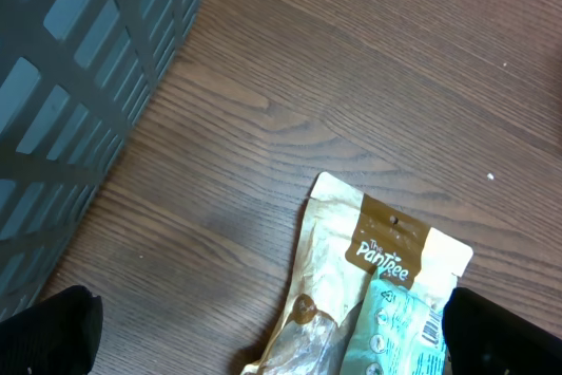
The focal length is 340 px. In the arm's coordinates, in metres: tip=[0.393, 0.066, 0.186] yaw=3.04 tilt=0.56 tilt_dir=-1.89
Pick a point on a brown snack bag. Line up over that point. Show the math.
Brown snack bag: pixel (359, 237)
Going straight down, the gripper lands at: (228, 246)
Gap right in the picture ≈ 0.105 m
Gap up in the picture ≈ 0.009 m
Picture right, in the arm's axes = (cos(yaw), sin(yaw)) = (cos(3.04), sin(3.04)) = (-0.995, 0.101)
Picture up, in the arm's axes = (-sin(yaw), cos(yaw)) = (-0.101, -0.995)
Move = gap right × picture right + gap up × picture up = 0.105 × (-0.995, 0.101) + 0.009 × (-0.101, -0.995) = (-0.105, 0.002) m
New position = tip + move = (0.393, 0.066) + (-0.105, 0.002) = (0.288, 0.068) m
Distance to move = √((-0.105)² + 0.002²) = 0.105 m
Lined up already (within 0.02 m)? 0.105 ≥ 0.02, so no
